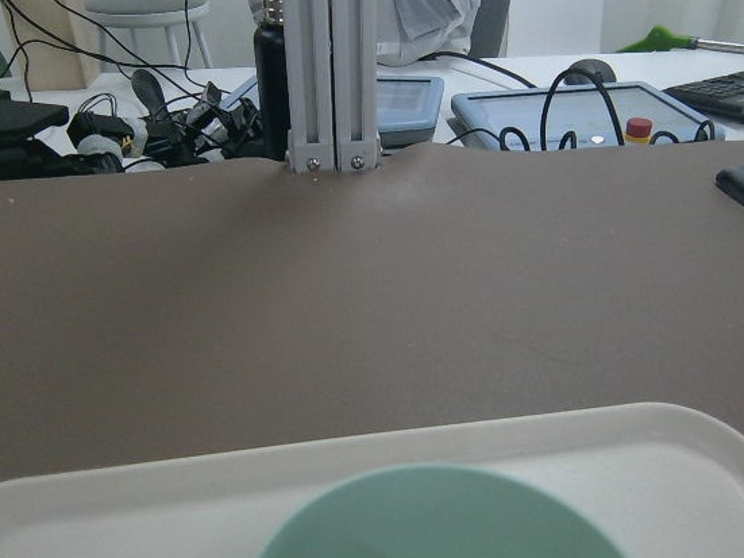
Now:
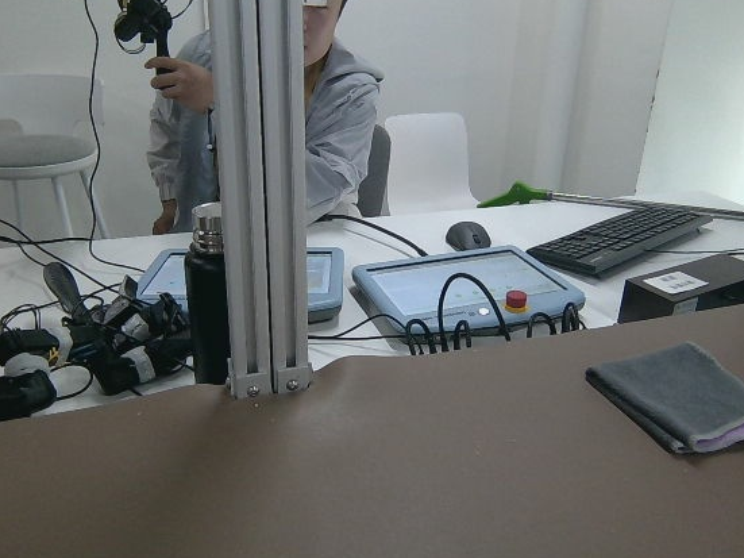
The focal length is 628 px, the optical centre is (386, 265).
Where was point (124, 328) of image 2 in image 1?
[204, 131]
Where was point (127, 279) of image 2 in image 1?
[210, 85]
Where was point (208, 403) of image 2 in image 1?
[265, 174]
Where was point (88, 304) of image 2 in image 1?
[170, 109]
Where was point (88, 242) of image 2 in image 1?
[184, 70]
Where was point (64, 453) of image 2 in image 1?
[109, 204]
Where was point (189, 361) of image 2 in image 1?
hidden
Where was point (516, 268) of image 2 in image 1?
[643, 103]
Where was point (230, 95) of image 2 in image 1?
out of view
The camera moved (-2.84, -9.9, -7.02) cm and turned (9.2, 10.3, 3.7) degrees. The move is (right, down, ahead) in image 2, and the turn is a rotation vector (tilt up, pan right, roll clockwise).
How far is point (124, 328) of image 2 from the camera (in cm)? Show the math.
In image 1: (204, 131)
Lens distortion: small
Without the rotation = (204, 131) rotated by (-9.2, -10.3, -3.7) degrees = (73, 244)
Shift in y = 244 − 328 = -84 px
Pixels from centre = 244 − 265 = -21 px
Depth = (focal length × move down − pixels from centre × move ahead) / shift = (628 × (-9.9) − (-21) × (-7.02)) / (-84) = (-6217.2 − 147.42) / (-84) = -6364.62 / (-84) = 75.8 cm
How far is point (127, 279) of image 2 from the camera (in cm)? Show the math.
In image 1: (210, 85)
Lens distortion: small
Without the rotation = (210, 85) rotated by (-9.2, -10.3, -3.7) degrees = (79, 197)
Shift in y = 197 − 279 = -82 px
Pixels from centre = 197 − 265 = -68 px
Depth = (focal length × move down − pixels from centre × move ahead) / shift = (628 × (-9.9) − (-68) × (-7.02)) / (-82) = (-6217.2 − 477.36) / (-82) = -6694.56 / (-82) = 81.6 cm
